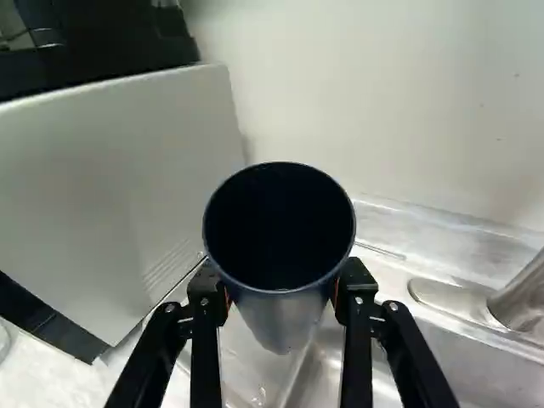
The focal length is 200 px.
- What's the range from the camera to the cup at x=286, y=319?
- around 0.109 m
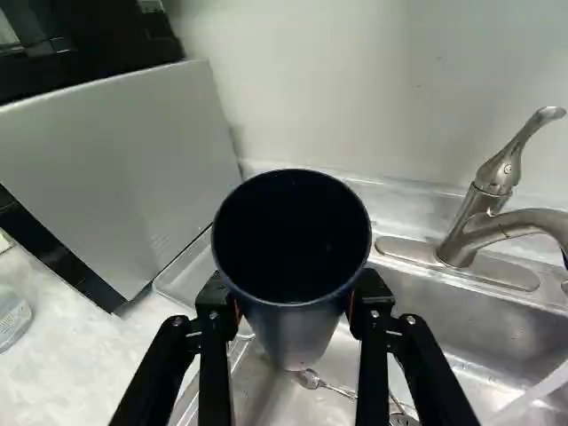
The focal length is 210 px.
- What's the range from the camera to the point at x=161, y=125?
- around 0.336 m
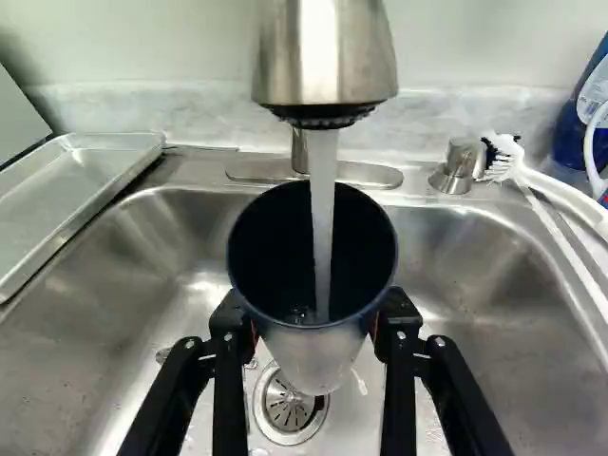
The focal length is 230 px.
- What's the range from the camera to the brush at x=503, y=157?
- around 0.281 m
